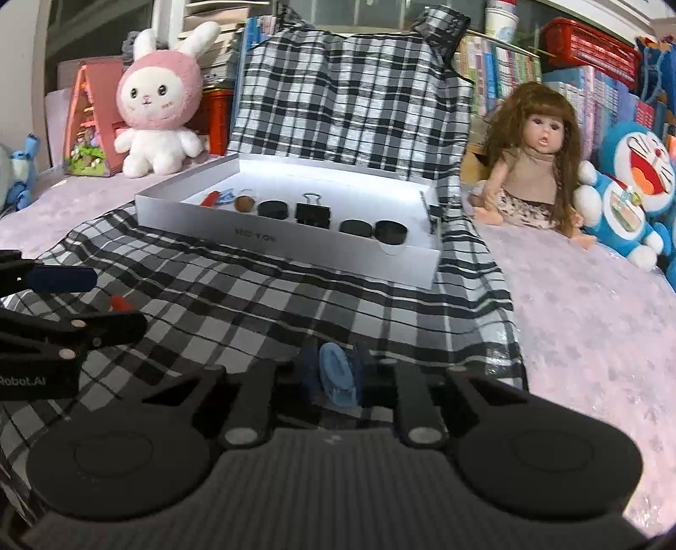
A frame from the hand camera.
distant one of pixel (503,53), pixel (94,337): Pixel (503,53).
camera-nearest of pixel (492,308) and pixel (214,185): Pixel (492,308).
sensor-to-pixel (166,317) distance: 0.19 meters.
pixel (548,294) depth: 0.25 meters.
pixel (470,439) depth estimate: 0.05 meters.
